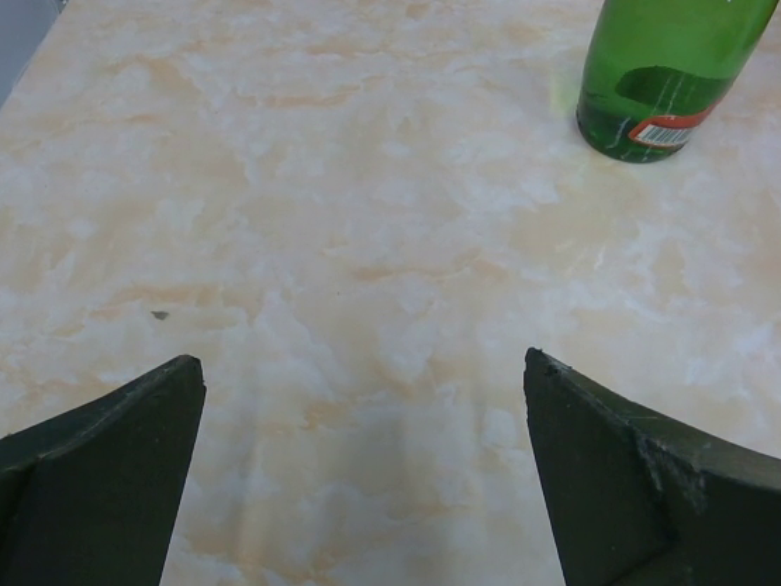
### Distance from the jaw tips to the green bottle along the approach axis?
15.0 cm.

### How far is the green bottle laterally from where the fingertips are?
Right: 13.2 cm.

